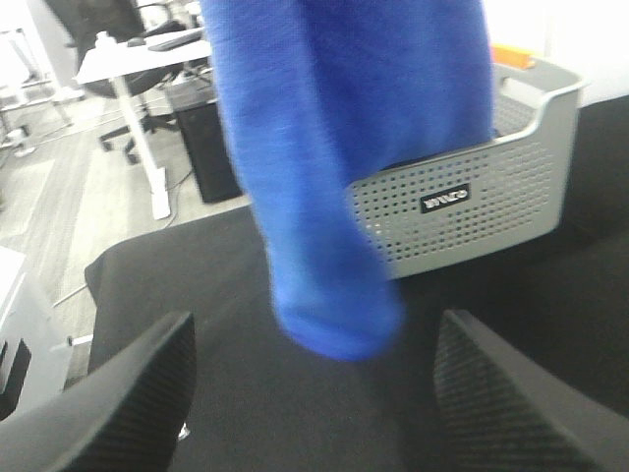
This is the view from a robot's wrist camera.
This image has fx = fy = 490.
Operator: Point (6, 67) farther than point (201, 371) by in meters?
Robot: 2.976
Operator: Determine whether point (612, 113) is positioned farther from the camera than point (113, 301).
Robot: Yes
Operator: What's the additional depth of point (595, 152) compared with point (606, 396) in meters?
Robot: 0.259
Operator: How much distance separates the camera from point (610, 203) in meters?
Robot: 0.553
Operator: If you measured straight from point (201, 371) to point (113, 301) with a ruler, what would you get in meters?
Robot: 0.166
